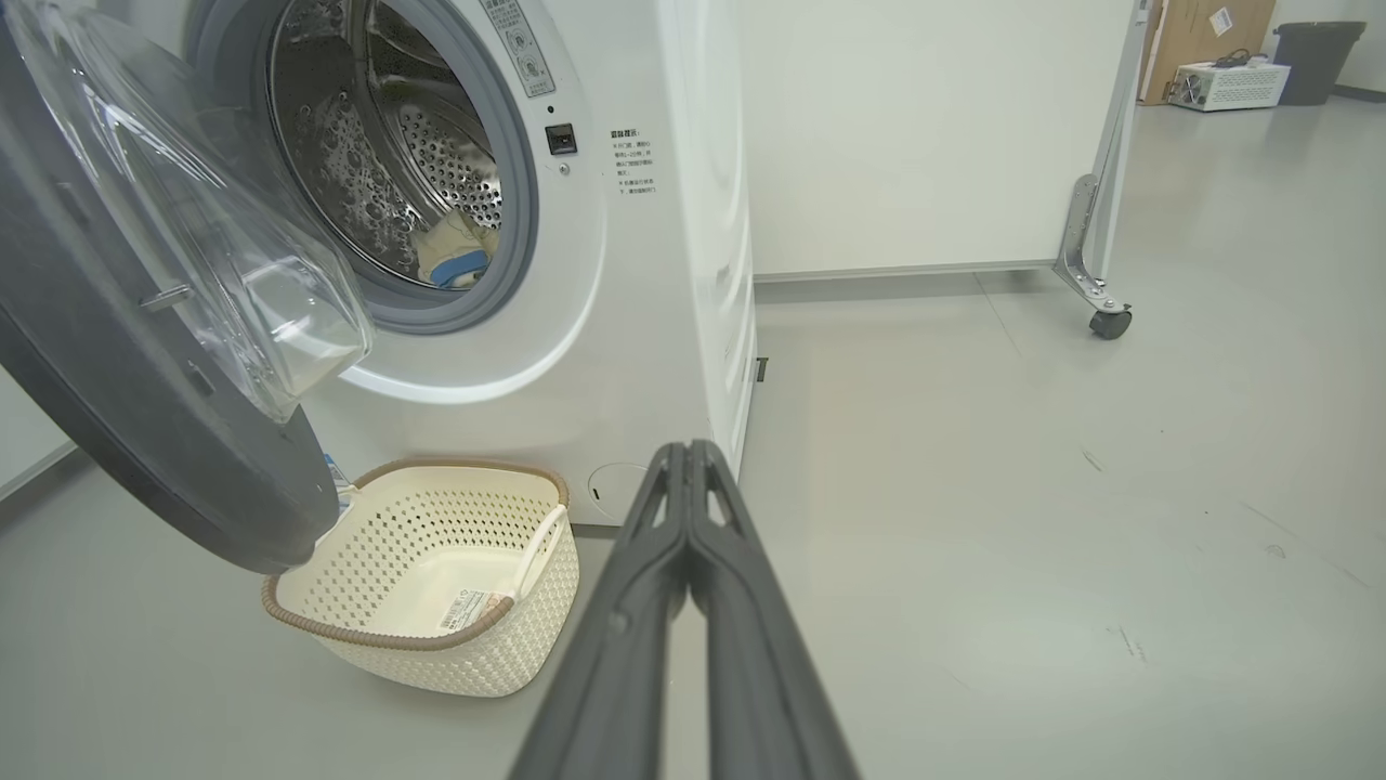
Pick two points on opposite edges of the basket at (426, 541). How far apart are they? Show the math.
Physical span ~ 24.4 cm
Opposite edges: (403, 683), (440, 462)
Apparent span = sqrt((440 - 403)**2 + (683 - 462)**2) = 224 px
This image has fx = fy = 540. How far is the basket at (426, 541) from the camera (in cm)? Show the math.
Depth = focal length * physical span / apparent span = 540 * 24.4 / 224 = 58.8 cm
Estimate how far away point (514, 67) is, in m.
0.389
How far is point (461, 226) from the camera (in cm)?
65.1
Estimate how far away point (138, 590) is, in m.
0.721
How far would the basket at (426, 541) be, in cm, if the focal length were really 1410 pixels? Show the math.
Depth = focal length * physical span / apparent span = 1410 * 24.4 / 224 = 153.6 cm
